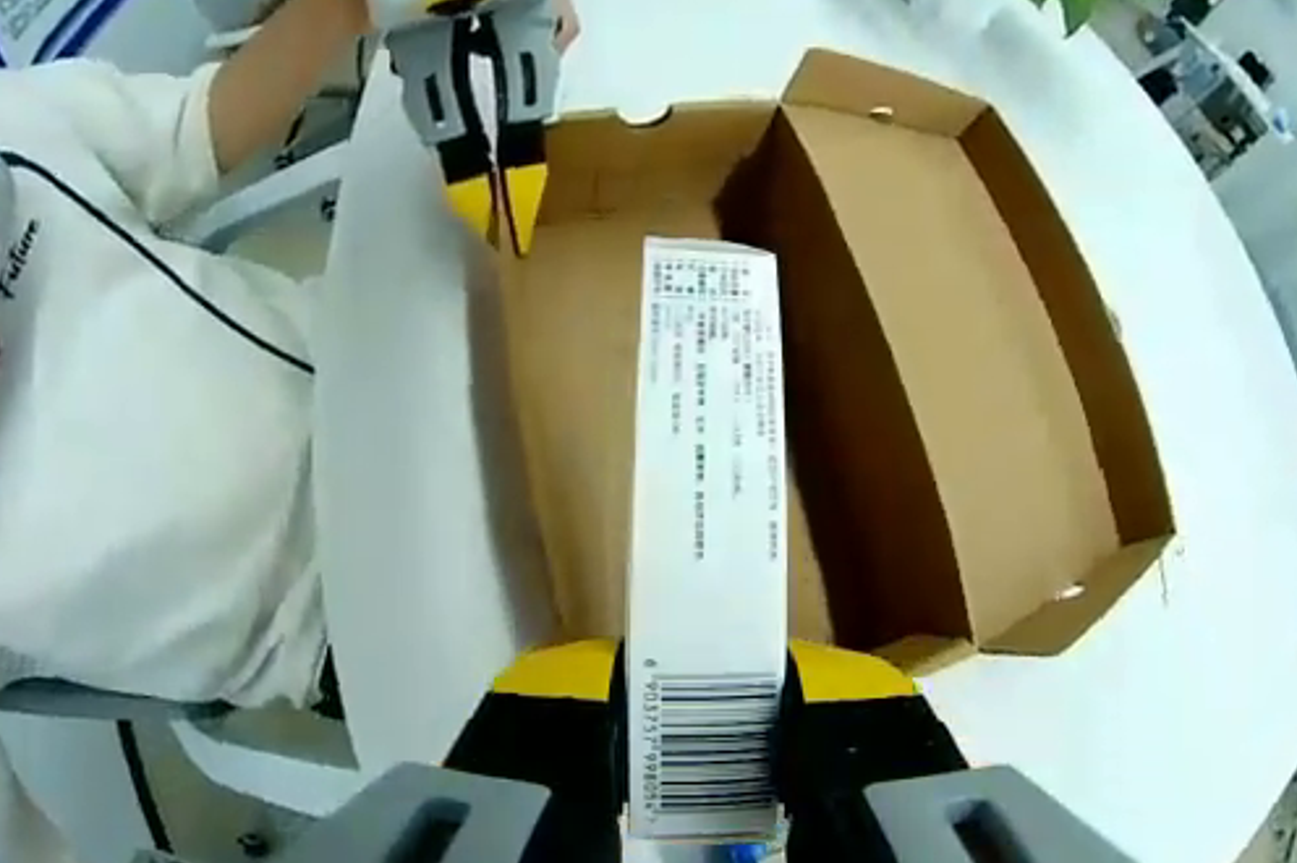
The white carton at (707, 529) measures 2.7 centimetres across.
The distance between the lens and the white carton at (707, 529) is 9.3 centimetres.
